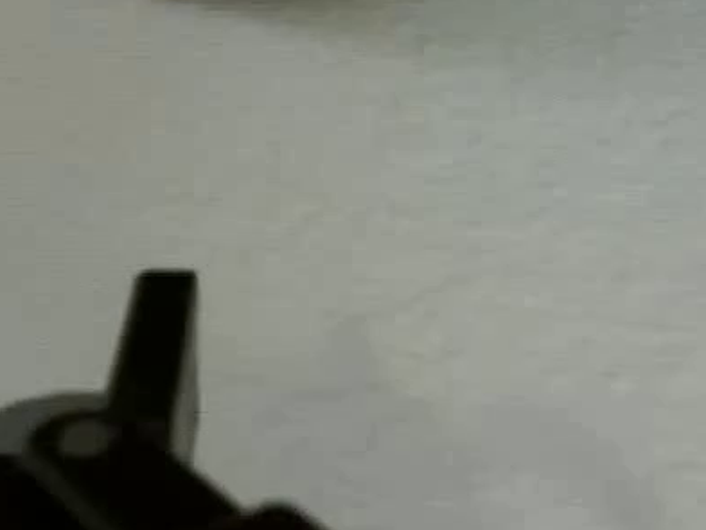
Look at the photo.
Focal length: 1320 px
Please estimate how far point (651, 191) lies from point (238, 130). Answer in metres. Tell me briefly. roughly 0.118 meters
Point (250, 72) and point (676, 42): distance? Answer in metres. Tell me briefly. Just about 0.131 meters.
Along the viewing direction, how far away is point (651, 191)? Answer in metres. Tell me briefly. 0.378 meters, roughly.
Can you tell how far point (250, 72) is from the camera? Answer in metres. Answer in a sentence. It's roughly 0.388 meters from the lens.
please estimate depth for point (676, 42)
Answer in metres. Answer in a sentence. I'd estimate 0.407 meters.
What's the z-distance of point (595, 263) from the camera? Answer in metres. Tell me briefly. Looks like 0.364 meters.
